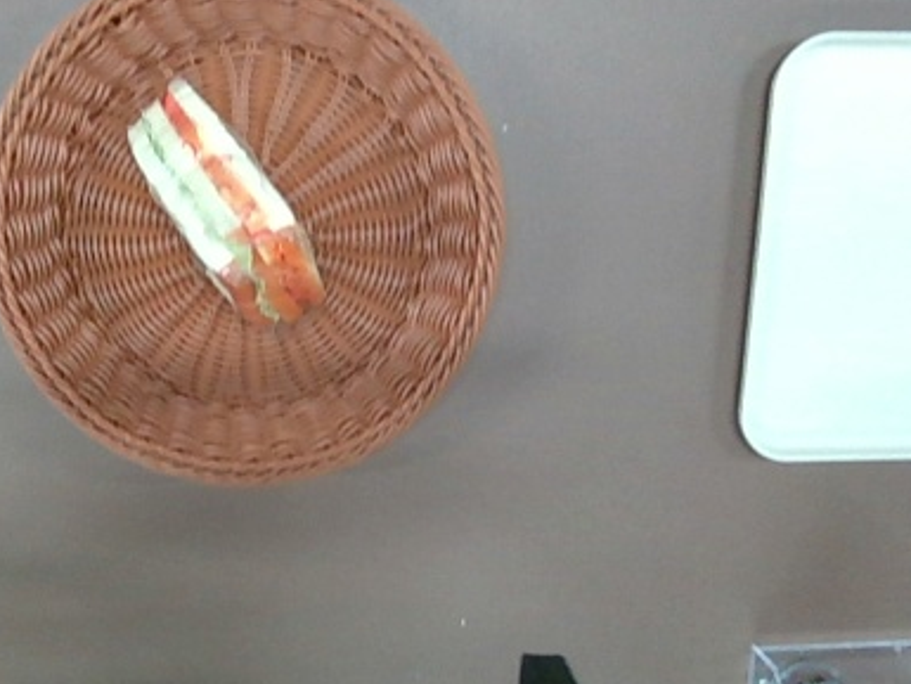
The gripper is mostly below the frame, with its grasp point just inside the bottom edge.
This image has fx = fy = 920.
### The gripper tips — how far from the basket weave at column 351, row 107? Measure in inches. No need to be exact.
I'd put it at 17 inches.

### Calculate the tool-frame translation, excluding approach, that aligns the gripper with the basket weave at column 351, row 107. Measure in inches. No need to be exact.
Shift 1 inch to the right and 6 inches up.

